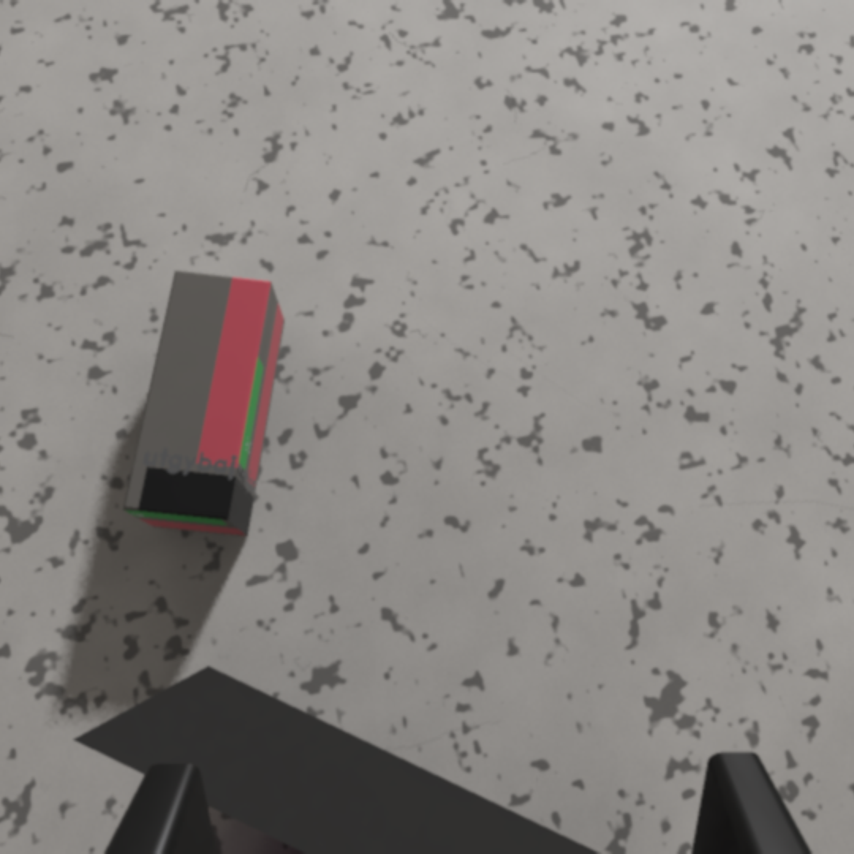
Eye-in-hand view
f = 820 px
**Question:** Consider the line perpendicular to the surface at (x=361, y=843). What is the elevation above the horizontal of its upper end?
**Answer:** 11 degrees

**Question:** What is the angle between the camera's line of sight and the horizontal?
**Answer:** 73 degrees

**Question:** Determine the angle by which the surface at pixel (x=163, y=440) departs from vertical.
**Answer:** 90 degrees

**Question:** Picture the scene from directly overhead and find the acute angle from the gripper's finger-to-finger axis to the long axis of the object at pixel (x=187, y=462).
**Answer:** 84 degrees

